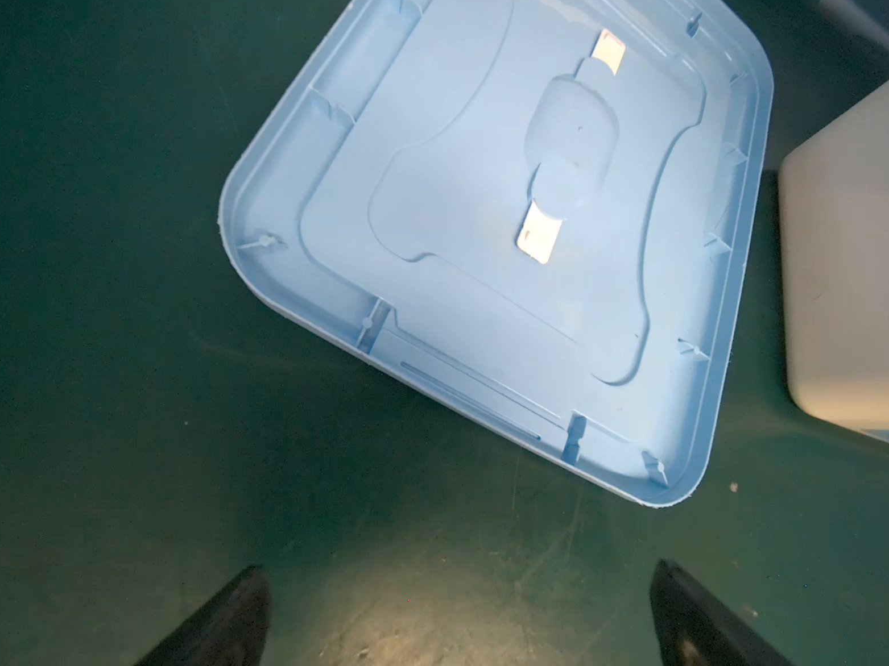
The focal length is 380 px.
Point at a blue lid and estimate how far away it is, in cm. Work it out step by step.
Pixel: (490, 193)
Endpoints: (310, 58), (741, 281)
Span in the image = √((741 - 310)² + (281 - 58)²) = 485 px
Actual span ≈ 25.2 cm
Depth = focal length · actual span / span in the image = 380 · 25.2 / 485 = 19.7 cm
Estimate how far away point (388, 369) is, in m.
0.148
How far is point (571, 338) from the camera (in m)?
0.189
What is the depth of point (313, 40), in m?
0.175
